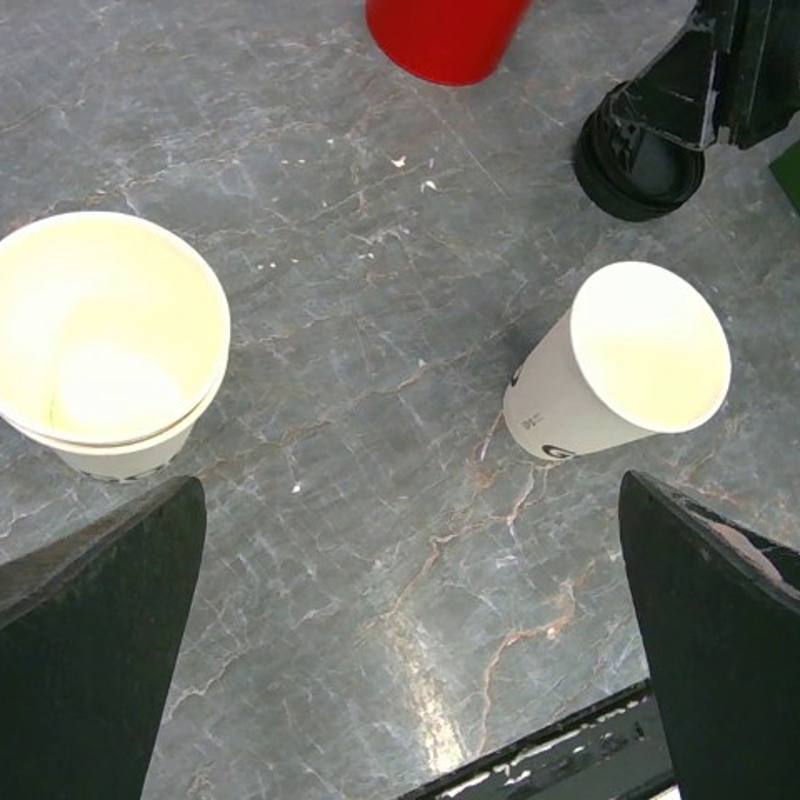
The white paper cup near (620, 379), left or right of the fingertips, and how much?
0.099 m to the right, approximately.

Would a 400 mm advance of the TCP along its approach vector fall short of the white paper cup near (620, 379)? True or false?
False

